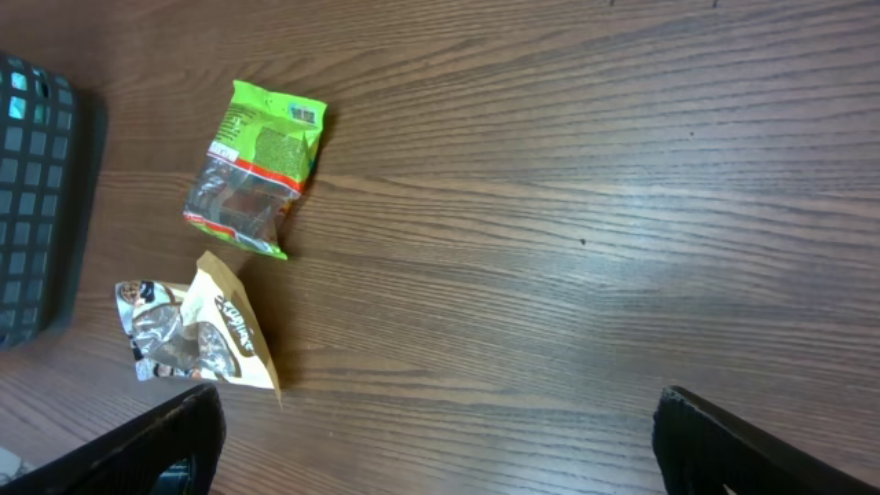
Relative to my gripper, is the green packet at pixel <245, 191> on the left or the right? left
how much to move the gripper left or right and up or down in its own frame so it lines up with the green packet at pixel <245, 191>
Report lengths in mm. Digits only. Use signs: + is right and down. [-189, 62]
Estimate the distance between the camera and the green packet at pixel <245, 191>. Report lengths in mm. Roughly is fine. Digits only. 436
